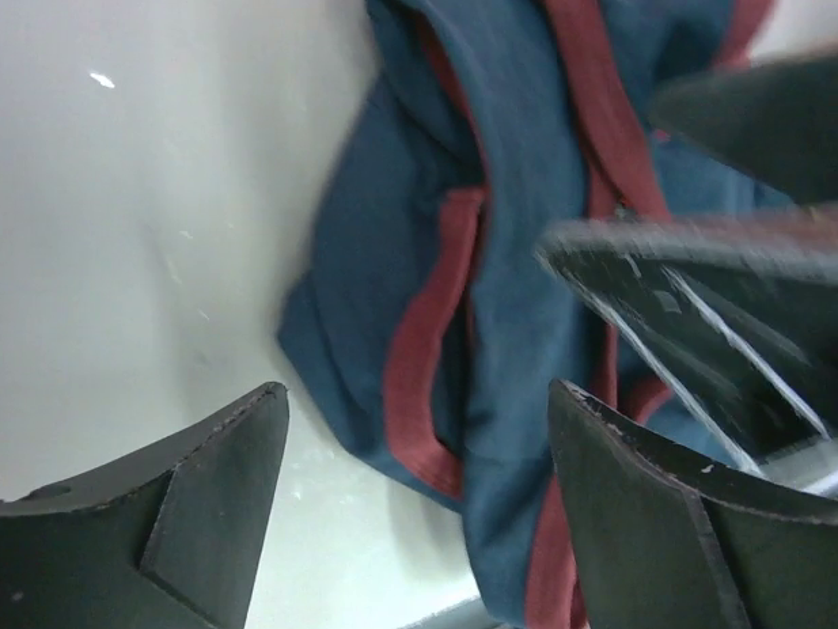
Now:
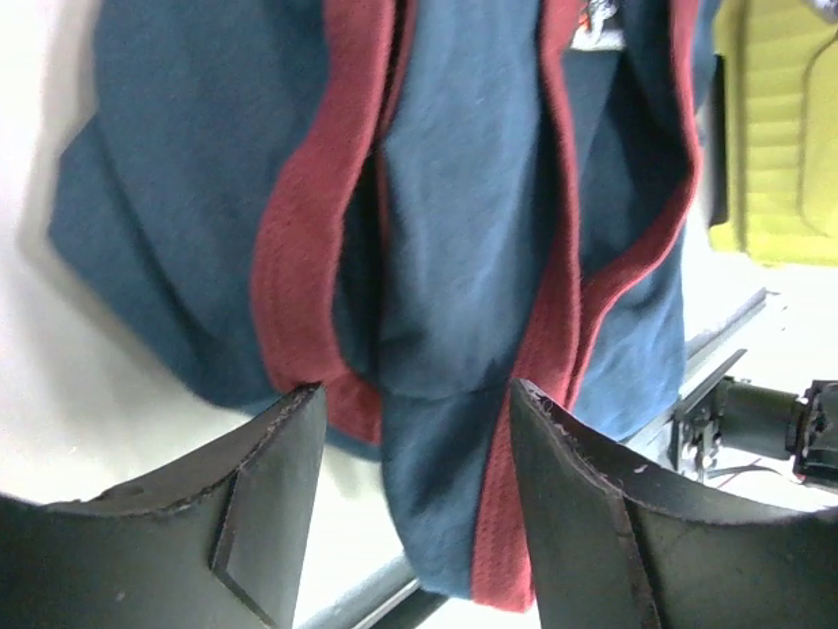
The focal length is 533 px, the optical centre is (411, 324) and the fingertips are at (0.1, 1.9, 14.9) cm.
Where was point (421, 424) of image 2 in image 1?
[491, 479]
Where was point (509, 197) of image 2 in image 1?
[564, 323]
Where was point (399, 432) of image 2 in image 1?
[474, 483]
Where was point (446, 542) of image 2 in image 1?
[506, 572]
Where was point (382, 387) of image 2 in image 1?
[465, 453]
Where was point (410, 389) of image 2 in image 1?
[484, 452]
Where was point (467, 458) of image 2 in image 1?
[526, 513]
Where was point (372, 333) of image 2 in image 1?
[461, 414]
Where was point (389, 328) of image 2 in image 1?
[471, 409]
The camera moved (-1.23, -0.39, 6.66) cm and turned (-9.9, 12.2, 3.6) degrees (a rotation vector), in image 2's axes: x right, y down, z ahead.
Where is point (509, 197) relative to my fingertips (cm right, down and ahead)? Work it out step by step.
Match in image 1: (564, 323)
Lens distortion: small
With the camera's turn undone = (564, 323) rotated by (9.9, -12.2, -3.6) degrees = (445, 225)
Shift in x = 445 - 509 = -64 px
Pixels from centre = 445 - 411 = 34 px
Depth = (focal length * move right - pixels from centre * move ahead) / shift = (533 * (-1.23) - 34 * 6.66) / (-64) = (-655.59 - 226.44) / (-64) = -882.03 / (-64) = 13.8 cm
Right of the camera = (x - centre x) * depth / focal length = (509 - 411) * 13.8 / 533 = 2.5 cm
Down from the camera = (y - centre y) * depth / focal length = (197 - 324) * 13.8 / 533 = -3.3 cm
From the fingertips = (right, down, depth) - fingertips = (2.5, -3.3, 13.8) - (0.1, 1.9, 14.9) = (2.4, -5.2, -1.1) cm
Would closing now pinch that exact spot? no
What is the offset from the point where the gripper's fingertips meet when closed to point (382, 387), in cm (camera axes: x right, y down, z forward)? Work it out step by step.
Match in image 1: (465, 453)
Lens distortion: small
With the camera's turn undone = (465, 453) rotated by (9.9, -12.2, -3.6) degrees = (356, 358)
Shift in y = 358 - 387 = -29 px
Pixels from centre = 358 - 324 = 34 px
Depth = (focal length * move down - pixels from centre * move ahead) / shift = (533 * (-0.39) - 34 * 6.66) / (-29) = (-207.87 - 226.44) / (-29) = -434.31 / (-29) = 15.0 cm
Right of the camera = (x - centre x) * depth / focal length = (382 - 411) * 15.0 / 533 = -0.8 cm
Down from the camera = (y - centre y) * depth / focal length = (387 - 324) * 15.0 / 533 = 1.8 cm
From the fingertips = (right, down, depth) - fingertips = (-0.8, 1.8, 15.0) - (0.1, 1.9, 14.9) = (-0.9, -0.1, 0.1) cm
Would closing now pinch that exact spot? yes
